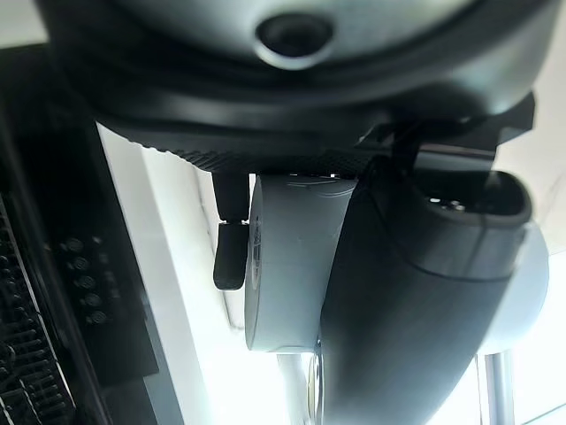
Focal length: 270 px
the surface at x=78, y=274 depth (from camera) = 35.4 cm
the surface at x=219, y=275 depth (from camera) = 14.0 cm
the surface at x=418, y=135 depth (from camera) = 5.3 cm
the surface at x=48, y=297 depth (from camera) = 35.3 cm
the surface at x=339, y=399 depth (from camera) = 7.6 cm
